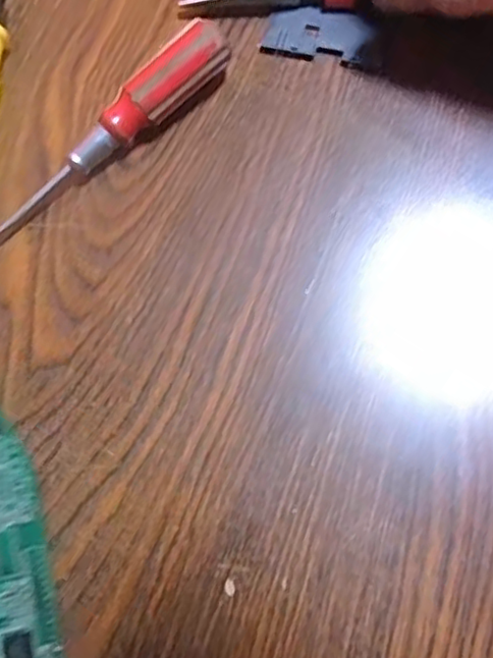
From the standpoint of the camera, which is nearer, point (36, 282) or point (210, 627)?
point (210, 627)

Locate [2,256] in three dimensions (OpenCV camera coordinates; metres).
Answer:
(-0.103, -0.031, 0.276)

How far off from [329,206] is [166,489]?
13.1cm

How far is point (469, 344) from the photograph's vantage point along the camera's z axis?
252 mm

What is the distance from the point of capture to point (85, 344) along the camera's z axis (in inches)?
10.42

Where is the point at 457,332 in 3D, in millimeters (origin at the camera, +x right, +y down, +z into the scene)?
(84, 1, 254)

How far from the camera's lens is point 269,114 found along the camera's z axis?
0.931ft

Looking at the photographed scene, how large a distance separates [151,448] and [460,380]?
0.402 ft

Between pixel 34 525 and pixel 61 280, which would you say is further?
pixel 61 280

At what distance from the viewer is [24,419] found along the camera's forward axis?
0.258 meters

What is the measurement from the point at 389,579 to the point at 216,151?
18.6cm

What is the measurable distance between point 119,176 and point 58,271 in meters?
0.049

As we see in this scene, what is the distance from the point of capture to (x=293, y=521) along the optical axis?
24.2cm

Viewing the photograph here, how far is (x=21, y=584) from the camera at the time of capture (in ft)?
0.749

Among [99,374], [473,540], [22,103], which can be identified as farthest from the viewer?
[22,103]

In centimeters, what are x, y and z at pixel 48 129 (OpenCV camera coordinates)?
(-8.9, -9.0, 29.0)

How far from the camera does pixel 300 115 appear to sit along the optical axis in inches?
11.11

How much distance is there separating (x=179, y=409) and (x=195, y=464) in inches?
0.86

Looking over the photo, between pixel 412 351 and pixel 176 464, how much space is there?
10.1 centimetres

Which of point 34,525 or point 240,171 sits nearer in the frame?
point 34,525

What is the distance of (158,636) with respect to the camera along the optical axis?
0.779ft

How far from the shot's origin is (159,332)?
0.263 m

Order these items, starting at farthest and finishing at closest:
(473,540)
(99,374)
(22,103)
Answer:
1. (22,103)
2. (99,374)
3. (473,540)
